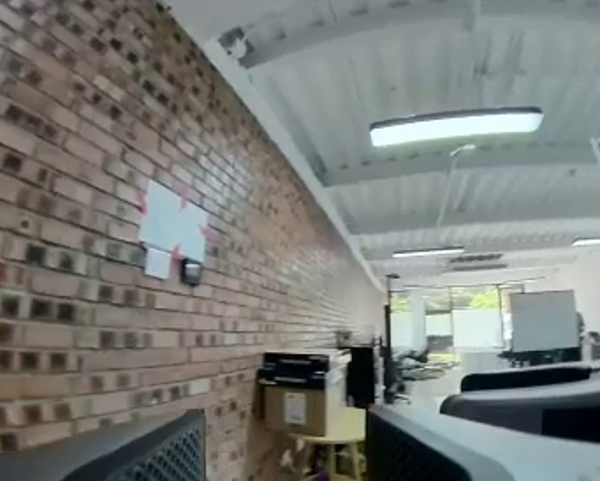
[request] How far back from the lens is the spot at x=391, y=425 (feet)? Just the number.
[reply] 0.3
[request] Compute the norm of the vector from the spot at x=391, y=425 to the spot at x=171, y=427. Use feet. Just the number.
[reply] 0.3
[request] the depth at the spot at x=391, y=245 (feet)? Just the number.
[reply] 14.7
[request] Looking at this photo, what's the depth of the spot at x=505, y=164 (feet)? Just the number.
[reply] 7.5
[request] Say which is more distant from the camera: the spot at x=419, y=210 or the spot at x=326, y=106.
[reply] spot at x=419, y=210
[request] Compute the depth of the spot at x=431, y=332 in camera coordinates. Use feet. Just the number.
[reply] 11.2
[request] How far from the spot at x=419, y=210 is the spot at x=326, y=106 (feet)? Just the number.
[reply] 7.9
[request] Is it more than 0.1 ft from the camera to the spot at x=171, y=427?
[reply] Yes
